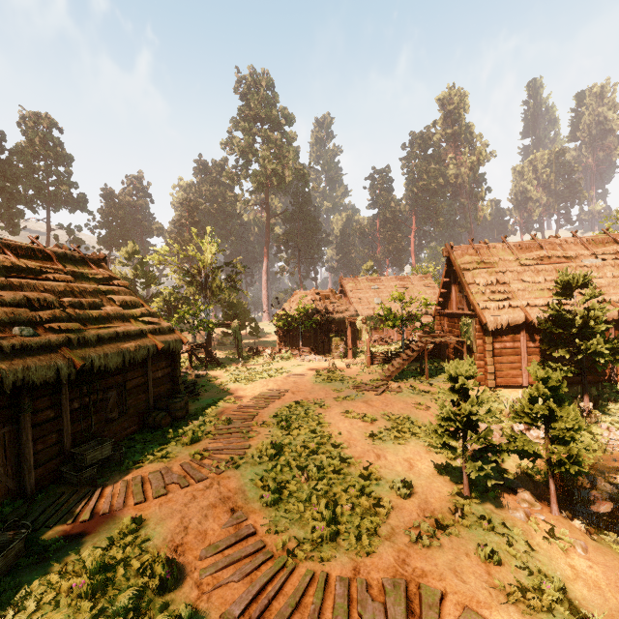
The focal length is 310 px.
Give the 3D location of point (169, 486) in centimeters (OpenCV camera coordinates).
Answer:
(-383, 483, 848)

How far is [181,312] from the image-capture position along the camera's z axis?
2450cm

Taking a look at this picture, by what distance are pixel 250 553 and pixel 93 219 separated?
2583 inches

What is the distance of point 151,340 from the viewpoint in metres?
13.3

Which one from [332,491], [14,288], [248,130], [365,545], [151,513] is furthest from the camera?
[248,130]

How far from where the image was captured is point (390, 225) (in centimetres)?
7250

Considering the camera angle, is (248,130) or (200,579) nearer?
(200,579)

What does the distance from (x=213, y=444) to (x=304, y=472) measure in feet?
12.2

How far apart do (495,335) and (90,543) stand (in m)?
17.3

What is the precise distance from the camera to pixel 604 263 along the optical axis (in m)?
16.9

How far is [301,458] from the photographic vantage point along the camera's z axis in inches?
392

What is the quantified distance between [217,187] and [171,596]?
73.5 m

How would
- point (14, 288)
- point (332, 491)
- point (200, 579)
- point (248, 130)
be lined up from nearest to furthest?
point (200, 579) → point (332, 491) → point (14, 288) → point (248, 130)

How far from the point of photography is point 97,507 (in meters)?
7.70

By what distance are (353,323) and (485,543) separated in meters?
27.1

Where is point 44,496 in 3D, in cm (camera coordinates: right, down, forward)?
(-710, 502, 830)

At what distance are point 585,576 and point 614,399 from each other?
11.4m

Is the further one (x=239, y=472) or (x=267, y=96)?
(x=267, y=96)

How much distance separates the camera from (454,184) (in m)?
76.8

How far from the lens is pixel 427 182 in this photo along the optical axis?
2697 inches

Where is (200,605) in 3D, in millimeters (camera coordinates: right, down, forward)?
(-1913, 5212, 5441)

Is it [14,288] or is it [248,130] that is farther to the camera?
[248,130]

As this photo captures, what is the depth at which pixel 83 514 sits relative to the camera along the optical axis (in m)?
7.34
